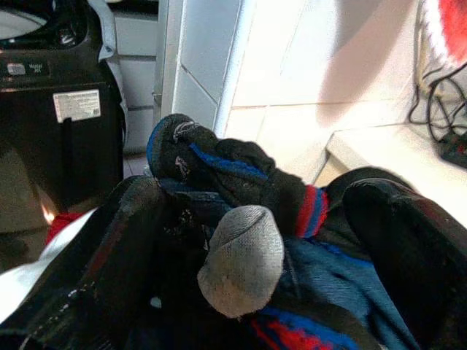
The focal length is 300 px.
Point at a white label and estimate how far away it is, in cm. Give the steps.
Position in the image: (76, 106)
Endpoints: (75, 91), (78, 120)
Apparent size = sqrt((78 - 75)^2 + (120 - 91)^2) = 29 px
Actual size ≈ 4.9 cm
Depth = focal length * actual size / apparent size = 300 * 4.9 / 29 = 50.7 cm
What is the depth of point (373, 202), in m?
0.087
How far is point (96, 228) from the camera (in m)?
0.067
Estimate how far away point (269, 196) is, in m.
0.154
